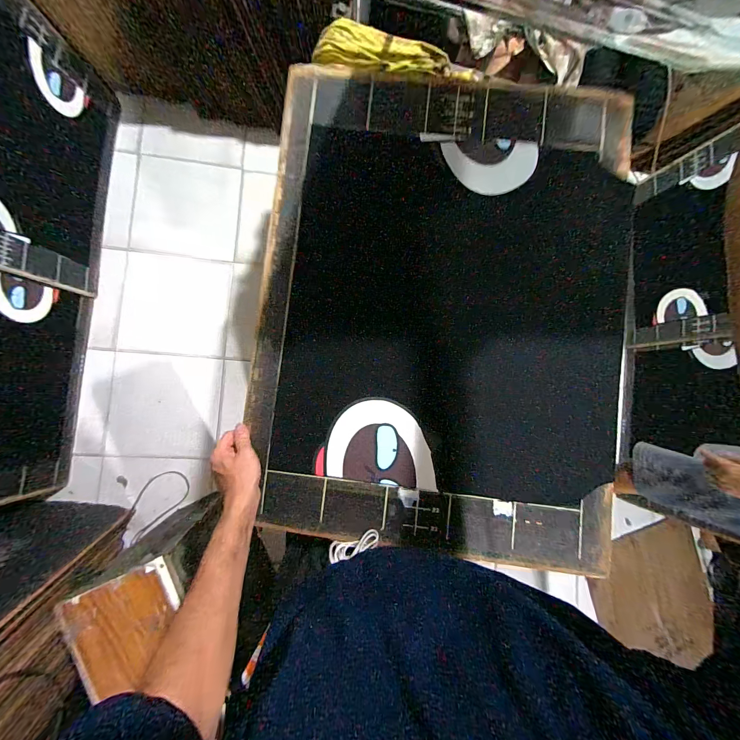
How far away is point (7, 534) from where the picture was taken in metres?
1.042

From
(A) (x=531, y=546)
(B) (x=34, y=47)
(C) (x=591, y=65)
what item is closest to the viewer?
(A) (x=531, y=546)

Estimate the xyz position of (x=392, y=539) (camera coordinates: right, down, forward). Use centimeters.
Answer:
(3.4, 26.4, 49.2)

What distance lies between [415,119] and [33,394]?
1.472m

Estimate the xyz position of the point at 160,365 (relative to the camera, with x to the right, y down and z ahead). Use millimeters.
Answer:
(-830, -13, 1252)

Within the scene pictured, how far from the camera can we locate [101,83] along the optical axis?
115.2 centimetres

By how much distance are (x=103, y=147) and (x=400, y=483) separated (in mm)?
1661

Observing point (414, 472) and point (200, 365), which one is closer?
point (414, 472)

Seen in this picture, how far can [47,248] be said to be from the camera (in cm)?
107.4

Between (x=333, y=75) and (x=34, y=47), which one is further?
(x=34, y=47)

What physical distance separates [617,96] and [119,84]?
5.287 ft

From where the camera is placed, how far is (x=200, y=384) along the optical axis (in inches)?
51.04

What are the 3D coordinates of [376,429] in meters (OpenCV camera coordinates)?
(0.010, 0.098, 0.514)

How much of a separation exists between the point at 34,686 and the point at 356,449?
45.00 inches

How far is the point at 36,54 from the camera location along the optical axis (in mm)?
976

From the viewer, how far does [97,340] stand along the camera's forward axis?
123.2 centimetres

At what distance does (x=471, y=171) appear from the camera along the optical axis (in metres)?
0.543

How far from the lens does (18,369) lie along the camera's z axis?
1.059 metres

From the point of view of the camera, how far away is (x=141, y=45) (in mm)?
1082

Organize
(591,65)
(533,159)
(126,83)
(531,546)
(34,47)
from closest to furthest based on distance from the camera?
1. (531,546)
2. (533,159)
3. (591,65)
4. (34,47)
5. (126,83)

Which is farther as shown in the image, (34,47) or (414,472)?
(34,47)

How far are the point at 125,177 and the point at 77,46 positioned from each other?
0.376 meters

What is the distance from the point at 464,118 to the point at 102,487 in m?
1.615
